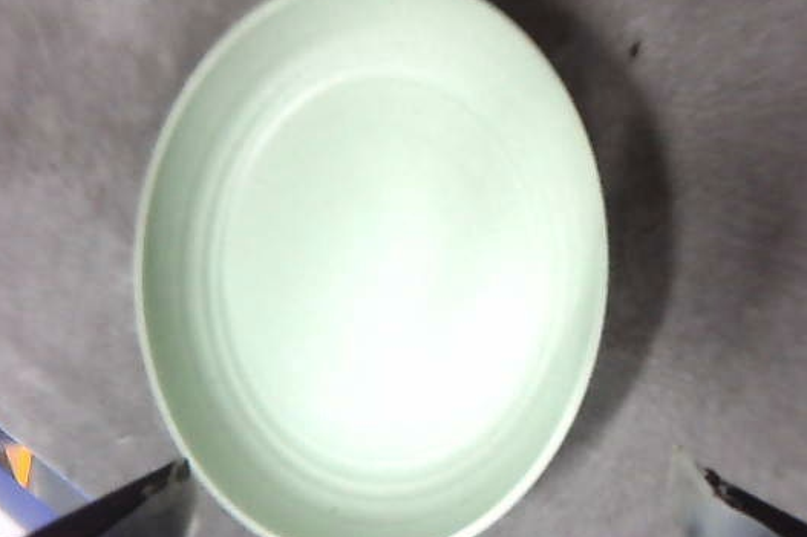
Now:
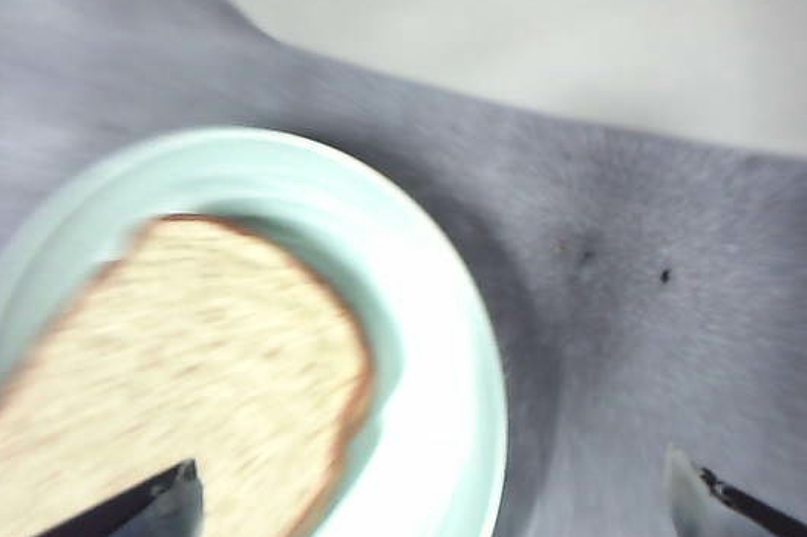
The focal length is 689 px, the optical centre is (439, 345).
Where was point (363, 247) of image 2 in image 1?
[352, 57]
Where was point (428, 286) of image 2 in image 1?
[408, 89]
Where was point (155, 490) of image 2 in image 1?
on the gripper
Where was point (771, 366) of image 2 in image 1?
[738, 137]
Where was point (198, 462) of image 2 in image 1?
[224, 263]
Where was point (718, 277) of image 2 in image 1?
[689, 45]
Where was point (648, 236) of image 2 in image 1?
[618, 8]
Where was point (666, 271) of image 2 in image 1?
[637, 45]
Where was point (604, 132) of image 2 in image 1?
out of view
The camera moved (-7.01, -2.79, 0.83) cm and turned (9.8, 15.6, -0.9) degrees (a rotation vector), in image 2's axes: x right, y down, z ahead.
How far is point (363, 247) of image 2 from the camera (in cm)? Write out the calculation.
In image 1: (352, 57)
Lens distortion: small
Without the rotation = (352, 57) rotated by (-9.8, -15.6, 0.9) degrees = (164, 170)
Shift in x = 164 − 363 = -199 px
Pixels from centre = 164 − 439 = -275 px
Depth = (focal length × move right − pixels from centre × move ahead) ÷ shift = (689 × (-7.01) − (-275) × 0.83) ÷ (-199) = (-4829.89 − (-228.25)) ÷ (-199) = -4601.64 ÷ (-199) = 23.1 cm
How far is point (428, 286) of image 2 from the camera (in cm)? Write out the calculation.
In image 1: (408, 89)
Lens distortion: small
Without the rotation = (408, 89) rotated by (-9.8, -15.6, 0.9) degrees = (222, 206)
Shift in x = 222 − 428 = -206 px
Pixels from centre = 222 − 439 = -217 px
Depth = (focal length × move right − pixels from centre × move ahead) ÷ shift = (689 × (-7.01) − (-217) × 0.83) ÷ (-206) = (-4829.89 − (-180.11)) ÷ (-206) = -4649.78 ÷ (-206) = 22.6 cm
